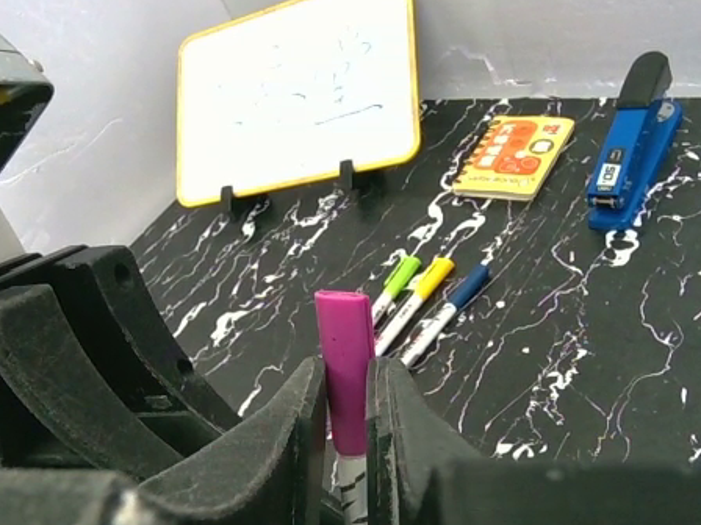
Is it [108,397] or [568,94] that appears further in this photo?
[568,94]

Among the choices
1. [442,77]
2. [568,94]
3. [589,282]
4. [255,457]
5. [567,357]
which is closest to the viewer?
[255,457]

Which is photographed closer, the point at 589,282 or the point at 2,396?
the point at 2,396

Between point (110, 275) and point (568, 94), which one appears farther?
point (568, 94)

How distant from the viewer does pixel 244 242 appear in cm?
66.0

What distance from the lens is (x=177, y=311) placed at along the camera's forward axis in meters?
0.623

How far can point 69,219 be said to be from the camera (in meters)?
0.747

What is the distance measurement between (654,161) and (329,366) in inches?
16.42

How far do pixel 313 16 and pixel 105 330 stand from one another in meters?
0.583

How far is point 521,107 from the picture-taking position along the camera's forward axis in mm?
620

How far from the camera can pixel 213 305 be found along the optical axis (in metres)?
0.602

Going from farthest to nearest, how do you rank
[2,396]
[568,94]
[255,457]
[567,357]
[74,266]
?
[568,94], [567,357], [74,266], [2,396], [255,457]

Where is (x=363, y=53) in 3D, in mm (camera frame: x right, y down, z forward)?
(14, -211, 637)

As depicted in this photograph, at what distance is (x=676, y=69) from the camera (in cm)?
53.0

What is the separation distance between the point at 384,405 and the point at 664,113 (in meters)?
0.494

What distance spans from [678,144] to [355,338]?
44.5 centimetres

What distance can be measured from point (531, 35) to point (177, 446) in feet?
1.848

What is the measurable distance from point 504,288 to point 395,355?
0.096 m

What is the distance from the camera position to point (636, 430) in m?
0.336

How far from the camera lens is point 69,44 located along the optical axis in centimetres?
71.9

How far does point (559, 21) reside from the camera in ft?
1.885

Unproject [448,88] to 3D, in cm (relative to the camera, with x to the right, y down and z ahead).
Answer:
(10.9, -19.3, 69.2)

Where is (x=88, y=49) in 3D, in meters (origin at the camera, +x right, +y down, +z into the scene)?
(-0.299, -0.244, 0.733)
